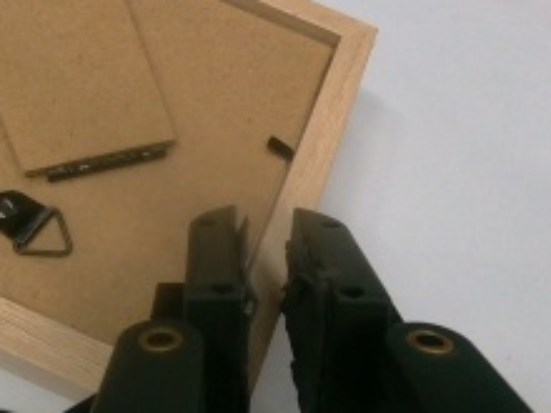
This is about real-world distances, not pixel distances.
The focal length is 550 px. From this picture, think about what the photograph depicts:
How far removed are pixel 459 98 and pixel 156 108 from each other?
0.13 meters

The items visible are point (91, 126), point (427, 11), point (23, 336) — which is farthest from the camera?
point (427, 11)

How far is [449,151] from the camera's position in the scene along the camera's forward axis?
186 mm

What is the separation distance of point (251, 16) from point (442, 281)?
9.0 cm

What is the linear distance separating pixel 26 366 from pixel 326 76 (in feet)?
0.30

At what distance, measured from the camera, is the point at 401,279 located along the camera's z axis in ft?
0.51

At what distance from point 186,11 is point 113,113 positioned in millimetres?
49

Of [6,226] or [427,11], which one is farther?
[427,11]

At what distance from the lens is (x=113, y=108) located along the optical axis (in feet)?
0.35

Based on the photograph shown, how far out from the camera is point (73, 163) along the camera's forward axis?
0.10 m

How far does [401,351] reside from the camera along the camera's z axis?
69 mm

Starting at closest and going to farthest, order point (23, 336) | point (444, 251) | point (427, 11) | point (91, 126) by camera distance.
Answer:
point (23, 336), point (91, 126), point (444, 251), point (427, 11)

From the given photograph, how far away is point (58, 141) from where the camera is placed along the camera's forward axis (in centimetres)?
9.8

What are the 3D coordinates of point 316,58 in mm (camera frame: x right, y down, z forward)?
(10, -38, 145)

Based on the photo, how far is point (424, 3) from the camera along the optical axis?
0.22 metres

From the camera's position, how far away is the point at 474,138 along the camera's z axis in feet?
0.63

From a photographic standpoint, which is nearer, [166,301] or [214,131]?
[166,301]

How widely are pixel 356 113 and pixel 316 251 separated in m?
0.11

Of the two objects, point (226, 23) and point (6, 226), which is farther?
point (226, 23)

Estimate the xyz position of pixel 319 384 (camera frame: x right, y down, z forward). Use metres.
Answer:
(0.006, 0.025, 0.076)

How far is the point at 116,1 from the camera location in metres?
0.13

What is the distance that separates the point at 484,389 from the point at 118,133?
76 mm

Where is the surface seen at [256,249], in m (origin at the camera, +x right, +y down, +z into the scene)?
(-0.004, 0.008, 0.102)
